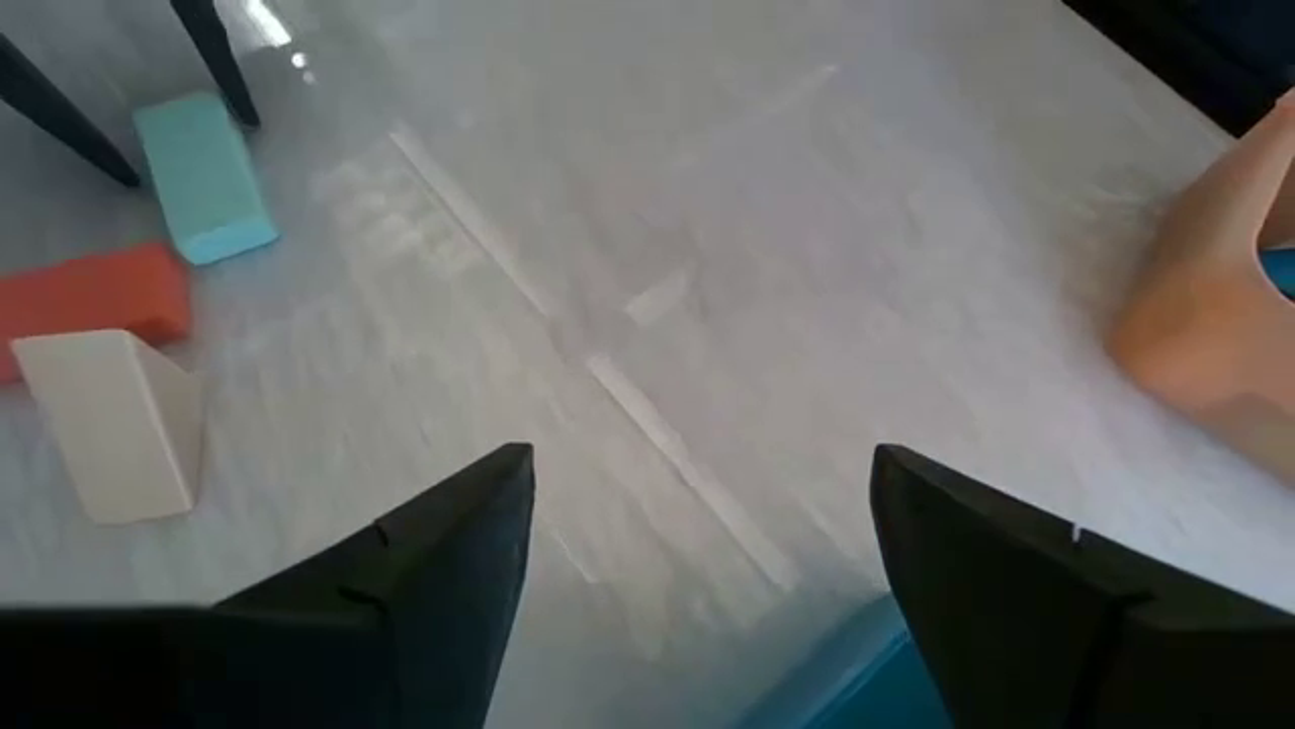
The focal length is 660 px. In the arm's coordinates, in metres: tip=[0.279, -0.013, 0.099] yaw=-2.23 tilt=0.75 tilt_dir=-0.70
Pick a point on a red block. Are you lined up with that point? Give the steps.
Red block: at (118, 290)
Going straight down, the gripper lands at: (664, 551)
Error right in the picture: about -0.178 m
Error up in the picture: about 0.076 m
Picture right, in the arm's axes = (cos(yaw), sin(yaw)) = (cos(-2.23), sin(-2.23)) = (-0.612, -0.790)
Picture up, in the arm's axes = (-sin(yaw), cos(yaw)) = (0.790, -0.612)
Move = error right * picture right + error up * picture up = -0.178 * (-0.612, -0.790) + 0.076 * (0.790, -0.612) = (0.169, 0.094) m
Target = tip + move = (0.279, -0.013) + (0.169, 0.094) = (0.448, 0.081) m
Length of the move = sqrt(0.169^2 + 0.094^2) = 0.193 m
Lined up (within 0.02 m)? 0.193 >= 0.02, so no
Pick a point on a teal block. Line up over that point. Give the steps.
Teal block: at (195, 150)
Going straight down, the gripper lands at: (664, 551)
Error right in the picture: about -0.169 m
Error up in the picture: about 0.133 m
Picture right, in the arm's axes = (cos(yaw), sin(yaw)) = (cos(-2.23), sin(-2.23)) = (-0.612, -0.790)
Picture up, in the arm's axes = (-sin(yaw), cos(yaw)) = (0.790, -0.612)
Move = error right * picture right + error up * picture up = -0.169 * (-0.612, -0.790) + 0.133 * (0.790, -0.612) = (0.208, 0.052) m
Target = tip + move = (0.279, -0.013) + (0.208, 0.052) = (0.487, 0.039) m
Length of the move = sqrt(0.208^2 + 0.052^2) = 0.214 m
Lined up to begin with (within 0.02 m)? 0.214 >= 0.02, so no
